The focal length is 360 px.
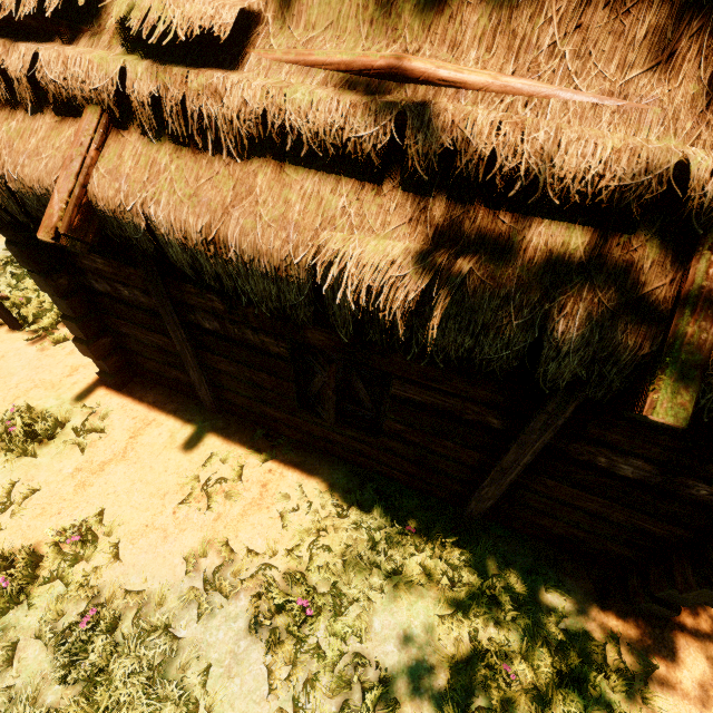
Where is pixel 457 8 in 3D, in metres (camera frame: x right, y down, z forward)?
(0.60, -2.08, 2.13)

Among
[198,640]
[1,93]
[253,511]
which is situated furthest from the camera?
[253,511]

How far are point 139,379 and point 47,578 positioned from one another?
9.36 feet

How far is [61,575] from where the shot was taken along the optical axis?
13.1 ft

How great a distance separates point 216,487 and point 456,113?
474 cm

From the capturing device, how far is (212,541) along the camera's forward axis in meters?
4.25

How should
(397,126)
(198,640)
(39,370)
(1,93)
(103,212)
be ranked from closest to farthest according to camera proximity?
(397,126), (103,212), (1,93), (198,640), (39,370)

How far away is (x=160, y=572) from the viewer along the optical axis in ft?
13.4

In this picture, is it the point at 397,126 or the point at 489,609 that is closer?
the point at 397,126

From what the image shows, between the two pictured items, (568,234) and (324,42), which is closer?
(568,234)

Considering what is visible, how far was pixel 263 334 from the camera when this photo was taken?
12.3ft

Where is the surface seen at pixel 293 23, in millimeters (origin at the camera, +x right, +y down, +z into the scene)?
(-426, -2252, 2414)

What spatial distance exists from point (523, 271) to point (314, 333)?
1922 mm

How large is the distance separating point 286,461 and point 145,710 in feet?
8.74

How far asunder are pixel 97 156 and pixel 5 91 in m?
1.11

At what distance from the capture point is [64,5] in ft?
9.49

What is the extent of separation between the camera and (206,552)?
13.7ft

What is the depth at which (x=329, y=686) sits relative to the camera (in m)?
3.36

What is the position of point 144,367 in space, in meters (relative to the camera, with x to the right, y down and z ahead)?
(-3.31, 0.17, 5.56)

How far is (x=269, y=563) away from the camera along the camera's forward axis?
4.18m

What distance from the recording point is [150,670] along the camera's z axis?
350cm

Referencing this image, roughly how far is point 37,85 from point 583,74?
4.05 metres
